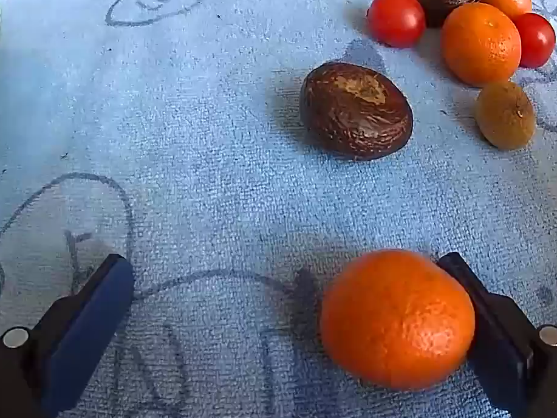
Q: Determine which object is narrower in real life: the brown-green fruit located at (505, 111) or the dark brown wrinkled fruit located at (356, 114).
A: the brown-green fruit
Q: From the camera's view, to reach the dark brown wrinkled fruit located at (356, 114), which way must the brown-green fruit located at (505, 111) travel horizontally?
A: left
